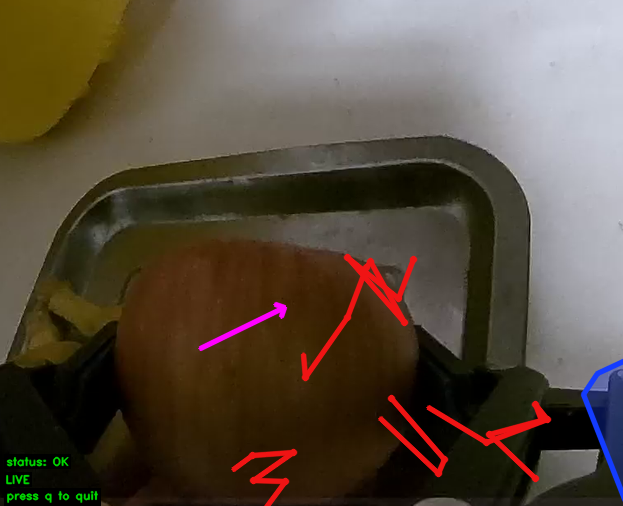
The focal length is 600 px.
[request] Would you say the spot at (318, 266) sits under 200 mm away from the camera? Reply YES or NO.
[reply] YES
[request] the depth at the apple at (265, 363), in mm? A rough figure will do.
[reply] 102 mm
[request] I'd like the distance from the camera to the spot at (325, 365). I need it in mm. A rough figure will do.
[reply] 104 mm
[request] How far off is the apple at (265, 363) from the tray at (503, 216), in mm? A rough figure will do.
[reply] 132 mm
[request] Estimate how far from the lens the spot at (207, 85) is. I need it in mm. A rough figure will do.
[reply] 358 mm
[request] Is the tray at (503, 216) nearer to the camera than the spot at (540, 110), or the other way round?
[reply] the tray at (503, 216)
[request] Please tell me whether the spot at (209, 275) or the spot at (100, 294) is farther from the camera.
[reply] the spot at (100, 294)
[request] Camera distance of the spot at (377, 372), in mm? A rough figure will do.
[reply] 109 mm
